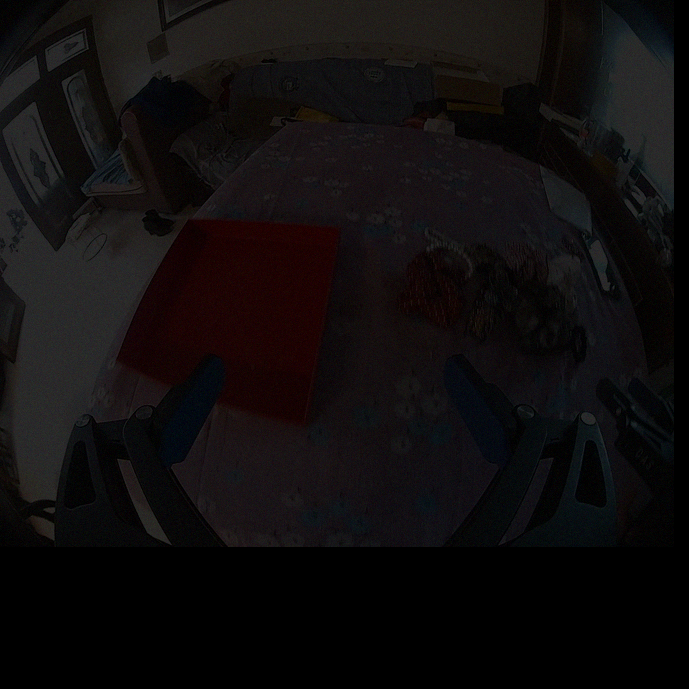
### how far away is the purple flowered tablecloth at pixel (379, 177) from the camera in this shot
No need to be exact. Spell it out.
Forty-six centimetres

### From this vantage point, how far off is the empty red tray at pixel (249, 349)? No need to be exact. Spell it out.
Twenty-six centimetres

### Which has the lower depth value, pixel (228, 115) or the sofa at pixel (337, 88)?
The sofa at pixel (337, 88)

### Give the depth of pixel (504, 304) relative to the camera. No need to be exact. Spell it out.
Twenty-four centimetres

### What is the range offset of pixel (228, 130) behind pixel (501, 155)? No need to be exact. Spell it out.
Ninety centimetres

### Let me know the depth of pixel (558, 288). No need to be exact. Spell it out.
Twenty-four centimetres

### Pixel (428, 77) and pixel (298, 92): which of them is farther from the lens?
Pixel (298, 92)

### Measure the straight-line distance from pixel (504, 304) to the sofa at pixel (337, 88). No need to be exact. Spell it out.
One hundred sixty-two centimetres

